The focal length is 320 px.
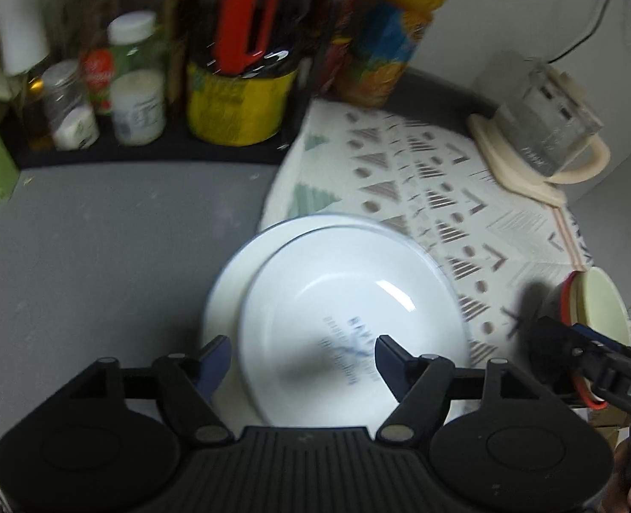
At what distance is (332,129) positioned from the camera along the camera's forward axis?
36.2 cm

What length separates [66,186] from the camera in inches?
9.39

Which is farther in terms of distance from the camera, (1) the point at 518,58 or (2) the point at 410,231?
(1) the point at 518,58

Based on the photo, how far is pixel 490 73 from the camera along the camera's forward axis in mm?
438

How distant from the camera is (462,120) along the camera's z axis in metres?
0.47

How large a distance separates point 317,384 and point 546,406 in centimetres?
16.4

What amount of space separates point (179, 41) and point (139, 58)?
4.0cm

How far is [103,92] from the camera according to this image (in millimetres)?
234

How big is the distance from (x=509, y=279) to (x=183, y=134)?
0.41 meters

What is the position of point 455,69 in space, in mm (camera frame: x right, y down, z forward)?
(243, -322, 438)

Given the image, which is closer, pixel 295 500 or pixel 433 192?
pixel 295 500

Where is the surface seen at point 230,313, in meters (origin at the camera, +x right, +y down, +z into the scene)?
(-0.052, 0.035, 0.189)

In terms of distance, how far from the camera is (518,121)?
38.0 centimetres

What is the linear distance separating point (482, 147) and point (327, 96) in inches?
10.44

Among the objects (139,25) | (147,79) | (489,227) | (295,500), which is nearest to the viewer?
(295,500)

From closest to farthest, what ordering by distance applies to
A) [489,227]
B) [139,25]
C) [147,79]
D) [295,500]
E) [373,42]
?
[295,500], [139,25], [147,79], [373,42], [489,227]

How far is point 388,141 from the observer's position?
15.26 inches

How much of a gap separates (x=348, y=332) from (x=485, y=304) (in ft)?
0.61

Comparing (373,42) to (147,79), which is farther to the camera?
(373,42)

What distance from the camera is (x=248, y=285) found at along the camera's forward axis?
0.20 meters

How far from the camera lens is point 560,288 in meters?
0.27

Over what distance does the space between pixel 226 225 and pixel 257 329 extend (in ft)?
0.38

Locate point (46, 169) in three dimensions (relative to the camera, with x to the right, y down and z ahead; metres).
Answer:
(-0.286, -0.096, 0.237)
